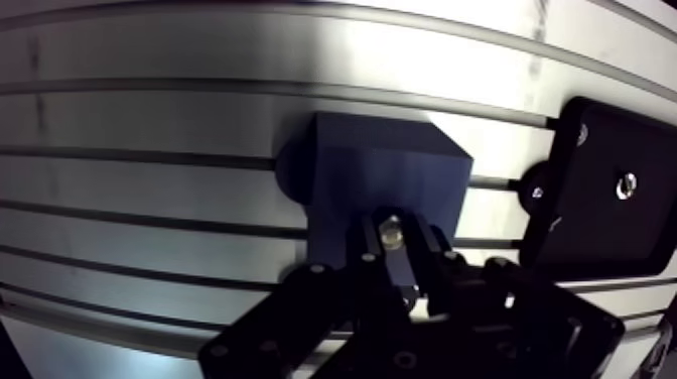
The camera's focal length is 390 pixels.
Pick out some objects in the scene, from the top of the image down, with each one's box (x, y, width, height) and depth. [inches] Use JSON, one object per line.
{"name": "black plastic tray", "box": [520, 98, 157, 182], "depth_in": 10.7}
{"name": "dark blue box", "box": [306, 113, 166, 172], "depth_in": 6.9}
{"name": "silver screw", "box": [616, 172, 22, 29], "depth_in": 9.8}

